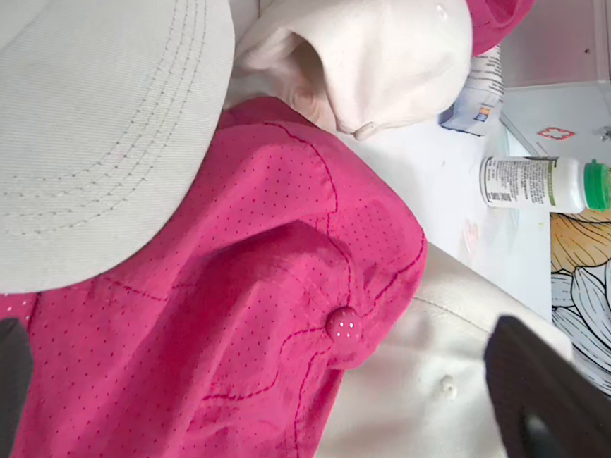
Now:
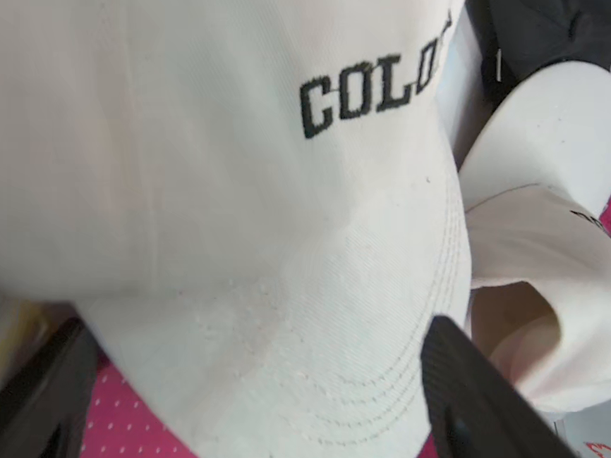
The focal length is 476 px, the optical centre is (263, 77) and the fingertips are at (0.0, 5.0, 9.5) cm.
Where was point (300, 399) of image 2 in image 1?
out of view
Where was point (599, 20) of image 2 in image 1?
out of view
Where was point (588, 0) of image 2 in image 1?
out of view
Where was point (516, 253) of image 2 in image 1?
[293, 6]
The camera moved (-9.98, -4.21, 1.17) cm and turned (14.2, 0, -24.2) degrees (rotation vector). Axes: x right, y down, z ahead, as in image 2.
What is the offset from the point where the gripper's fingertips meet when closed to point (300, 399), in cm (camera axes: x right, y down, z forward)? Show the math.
Same point in image 1: out of view, so can't triangulate
Estimated depth ≈ 12.3 cm
Right of the camera ≈ 0.9 cm
Down from the camera ≈ 7.8 cm
Offset = (right, down, depth) - fingertips = (0.9, 7.8, 12.3) - (0.0, 5.0, 9.5) = (0.9, 2.8, 2.8) cm
Would closing now pinch that exact spot? no
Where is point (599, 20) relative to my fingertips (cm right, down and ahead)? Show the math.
Same point in image 1: out of view, so can't triangulate
Estimated depth ≈ 26.5 cm
Right of the camera ≈ 18.8 cm
Down from the camera ≈ -2.9 cm
Offset = (right, down, depth) - fingertips = (18.8, -2.9, 26.5) - (0.0, 5.0, 9.5) = (18.8, -7.9, 17.0) cm
Would closing now pinch that exact spot? no
